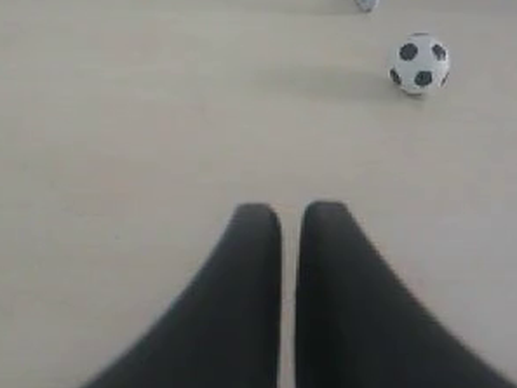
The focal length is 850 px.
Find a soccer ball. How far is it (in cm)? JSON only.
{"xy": [422, 60], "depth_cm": 49.5}
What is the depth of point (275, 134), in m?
0.460
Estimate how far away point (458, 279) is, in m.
0.384
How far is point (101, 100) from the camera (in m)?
0.469
